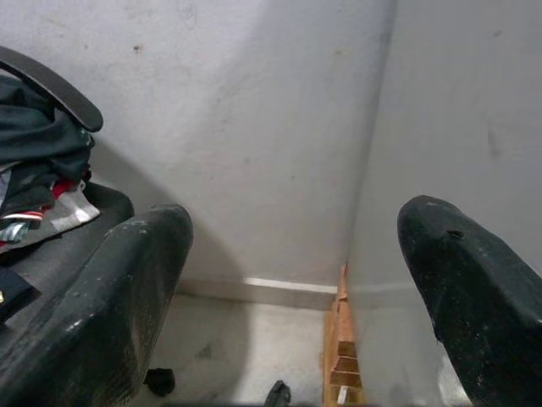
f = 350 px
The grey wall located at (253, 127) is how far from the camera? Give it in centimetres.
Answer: 64.4
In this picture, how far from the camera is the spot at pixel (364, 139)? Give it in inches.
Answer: 24.4
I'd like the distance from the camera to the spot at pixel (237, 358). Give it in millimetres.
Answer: 839
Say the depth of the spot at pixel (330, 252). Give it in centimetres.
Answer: 81.2
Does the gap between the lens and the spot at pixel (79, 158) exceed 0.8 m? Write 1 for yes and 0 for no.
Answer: 0
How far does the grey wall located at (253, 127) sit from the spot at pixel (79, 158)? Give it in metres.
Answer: 0.296
